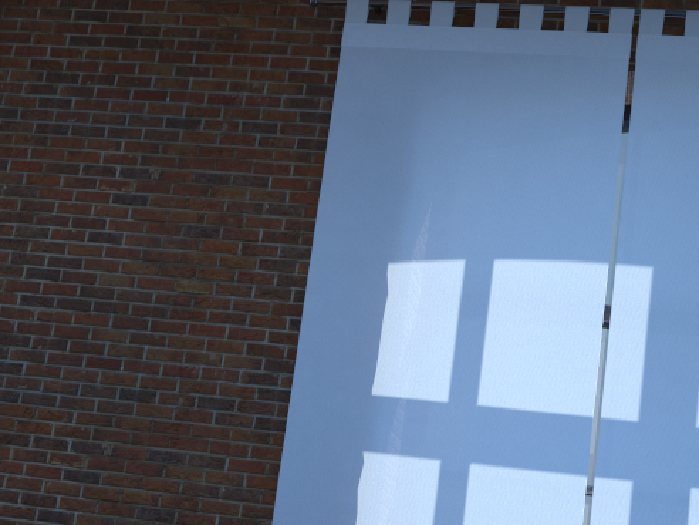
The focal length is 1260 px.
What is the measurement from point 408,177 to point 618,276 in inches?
40.8

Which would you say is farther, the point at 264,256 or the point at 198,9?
the point at 198,9

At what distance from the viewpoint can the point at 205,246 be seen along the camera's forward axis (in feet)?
19.3

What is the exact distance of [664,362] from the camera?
5.24m

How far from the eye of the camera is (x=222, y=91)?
19.9 ft

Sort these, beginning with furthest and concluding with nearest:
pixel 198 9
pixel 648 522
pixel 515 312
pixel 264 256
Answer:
pixel 198 9, pixel 264 256, pixel 515 312, pixel 648 522

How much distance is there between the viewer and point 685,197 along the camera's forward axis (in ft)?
17.8

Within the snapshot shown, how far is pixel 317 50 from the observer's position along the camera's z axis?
19.8 ft

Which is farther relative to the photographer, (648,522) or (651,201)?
(651,201)

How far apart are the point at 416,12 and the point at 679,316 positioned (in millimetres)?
1898

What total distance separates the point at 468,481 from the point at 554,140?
61.2 inches

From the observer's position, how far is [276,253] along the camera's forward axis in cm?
579

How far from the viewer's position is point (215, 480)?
5.54 meters

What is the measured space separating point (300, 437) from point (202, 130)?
1.58 metres

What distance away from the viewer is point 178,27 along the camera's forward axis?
245 inches

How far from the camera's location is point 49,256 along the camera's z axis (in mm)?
6006

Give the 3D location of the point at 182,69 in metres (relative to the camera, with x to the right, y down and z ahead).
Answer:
(-0.80, -0.92, 6.15)

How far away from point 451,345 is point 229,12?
2006 millimetres

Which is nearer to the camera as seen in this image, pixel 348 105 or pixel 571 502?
pixel 571 502

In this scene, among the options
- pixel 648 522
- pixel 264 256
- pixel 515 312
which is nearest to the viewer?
pixel 648 522

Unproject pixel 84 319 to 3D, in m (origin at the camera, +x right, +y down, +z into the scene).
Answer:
(-1.23, 0.27, 5.88)

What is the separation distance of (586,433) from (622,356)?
1.19 ft

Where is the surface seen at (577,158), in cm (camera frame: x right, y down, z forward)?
(100, -45, 557)
